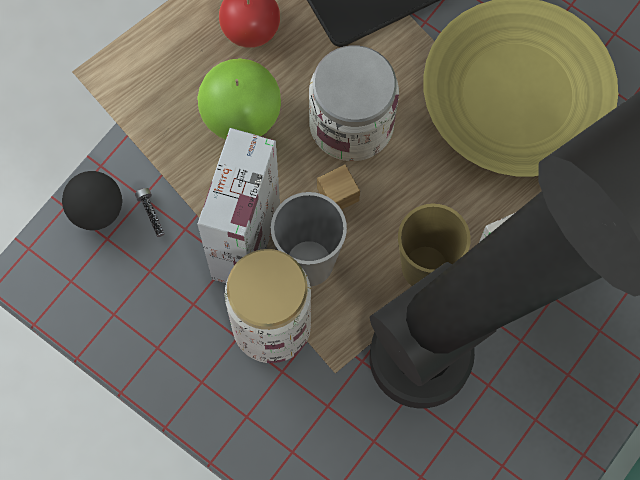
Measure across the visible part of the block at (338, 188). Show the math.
Actual span ≈ 3.7 cm
Edges: (330, 172), (347, 206)
Apparent span = √((347 − 330)² + (206 − 172)²) = 38 px
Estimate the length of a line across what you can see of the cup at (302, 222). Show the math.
Actual span ≈ 7.1 cm
Edges: (283, 201), (336, 259)
Apparent span = √((336 − 283)² + (259 − 201)²) = 79 px
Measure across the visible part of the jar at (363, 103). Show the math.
Actual span ≈ 8.2 cm
Edges: (309, 103), (397, 103)
Apparent span = 397 − 309 = 88 px
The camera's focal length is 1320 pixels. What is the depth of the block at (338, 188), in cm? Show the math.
Depth = focal length × actual span ÷ apparent span = 1320 × 3.7 ÷ 38 = 128.5 cm
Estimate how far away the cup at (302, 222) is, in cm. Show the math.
Depth = focal length × actual span ÷ apparent span = 1320 × 7.1 ÷ 79 = 118.6 cm
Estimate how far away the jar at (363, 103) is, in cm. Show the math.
Depth = focal length × actual span ÷ apparent span = 1320 × 8.2 ÷ 88 = 123.0 cm
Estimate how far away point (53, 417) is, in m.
1.990
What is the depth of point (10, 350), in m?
2.020
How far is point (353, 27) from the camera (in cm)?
133.5
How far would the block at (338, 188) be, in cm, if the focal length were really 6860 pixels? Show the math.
Depth = focal length × actual span ÷ apparent span = 6860 × 3.7 ÷ 38 = 667.9 cm
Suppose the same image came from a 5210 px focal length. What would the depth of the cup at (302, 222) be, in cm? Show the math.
Depth = focal length × actual span ÷ apparent span = 5210 × 7.1 ÷ 79 = 468.2 cm
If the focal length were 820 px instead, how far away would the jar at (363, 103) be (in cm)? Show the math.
Depth = focal length × actual span ÷ apparent span = 820 × 8.2 ÷ 88 = 76.4 cm
